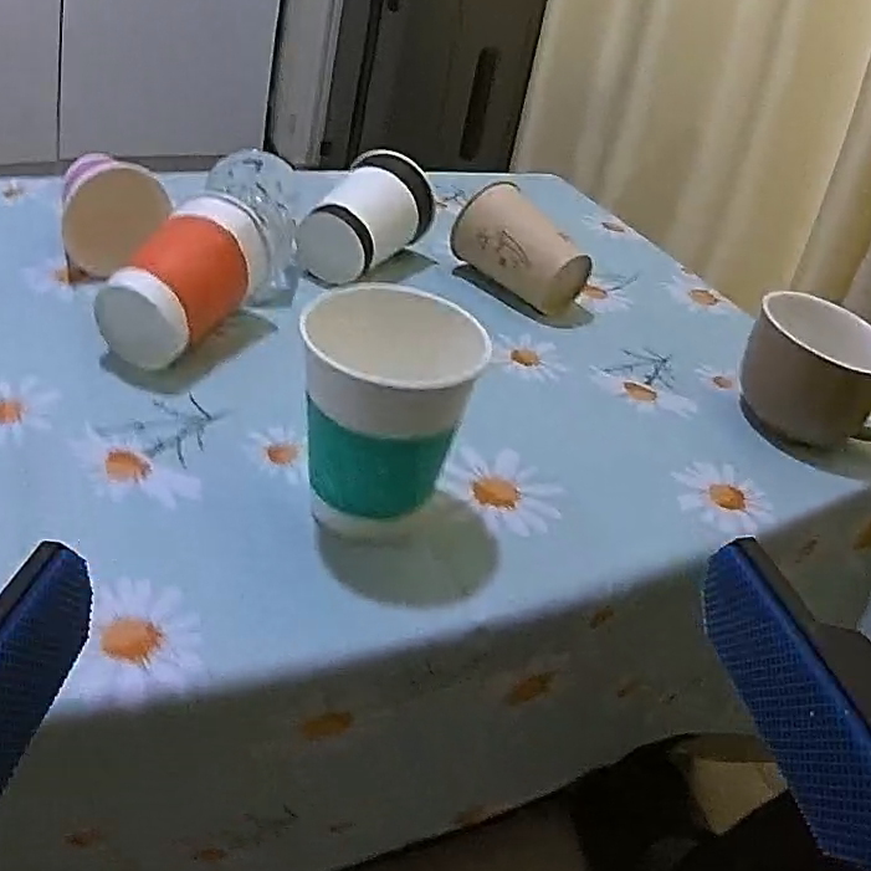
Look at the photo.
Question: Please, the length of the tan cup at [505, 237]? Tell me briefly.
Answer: around 10.1 centimetres

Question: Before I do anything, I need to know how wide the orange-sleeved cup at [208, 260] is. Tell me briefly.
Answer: About 6.0 centimetres.

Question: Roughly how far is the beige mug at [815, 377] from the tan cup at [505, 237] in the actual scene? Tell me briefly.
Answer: It comes to 22.8 centimetres.

